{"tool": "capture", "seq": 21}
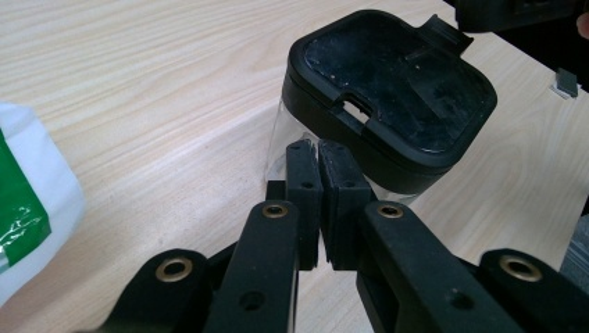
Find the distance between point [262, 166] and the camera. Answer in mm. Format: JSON {"value_mm": 187}
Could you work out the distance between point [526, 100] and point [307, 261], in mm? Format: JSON {"value_mm": 328}
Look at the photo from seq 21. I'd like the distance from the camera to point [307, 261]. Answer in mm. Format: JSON {"value_mm": 79}
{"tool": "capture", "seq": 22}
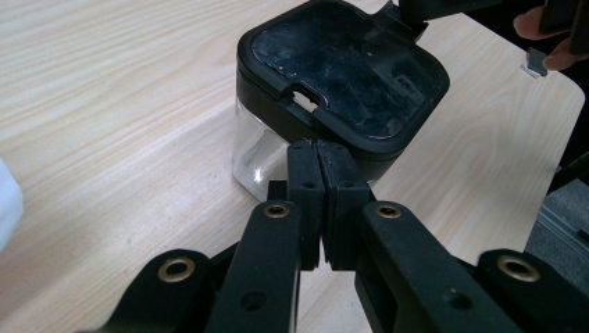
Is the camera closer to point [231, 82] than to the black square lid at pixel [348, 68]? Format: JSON {"value": false}
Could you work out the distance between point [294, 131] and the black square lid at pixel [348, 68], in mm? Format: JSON {"value_mm": 35}
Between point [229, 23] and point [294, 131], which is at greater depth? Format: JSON {"value": "point [229, 23]"}
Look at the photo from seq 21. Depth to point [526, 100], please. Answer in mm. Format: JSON {"value_mm": 297}
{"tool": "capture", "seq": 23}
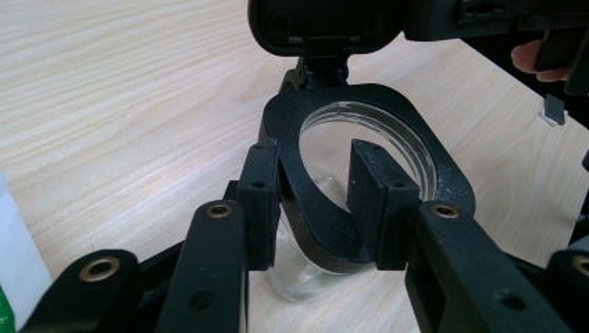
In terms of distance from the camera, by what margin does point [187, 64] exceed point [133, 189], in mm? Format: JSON {"value_mm": 64}
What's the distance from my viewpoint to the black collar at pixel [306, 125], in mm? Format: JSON {"value_mm": 114}
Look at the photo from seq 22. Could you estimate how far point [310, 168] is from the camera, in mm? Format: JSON {"value_mm": 87}
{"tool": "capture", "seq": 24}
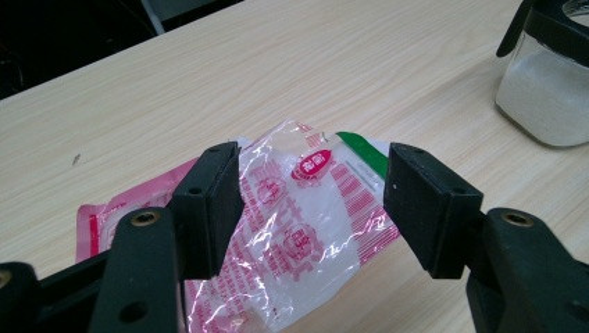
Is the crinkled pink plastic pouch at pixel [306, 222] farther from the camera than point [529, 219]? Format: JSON {"value": true}
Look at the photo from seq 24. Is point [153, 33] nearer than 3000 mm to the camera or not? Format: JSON {"value": true}
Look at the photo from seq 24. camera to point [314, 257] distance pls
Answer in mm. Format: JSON {"value_mm": 155}
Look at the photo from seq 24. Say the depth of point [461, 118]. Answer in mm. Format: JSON {"value_mm": 257}
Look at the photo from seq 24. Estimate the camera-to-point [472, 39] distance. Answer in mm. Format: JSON {"value_mm": 332}
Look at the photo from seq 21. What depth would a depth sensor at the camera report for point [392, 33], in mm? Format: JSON {"value_mm": 133}
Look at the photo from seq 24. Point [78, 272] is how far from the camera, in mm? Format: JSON {"value_mm": 68}
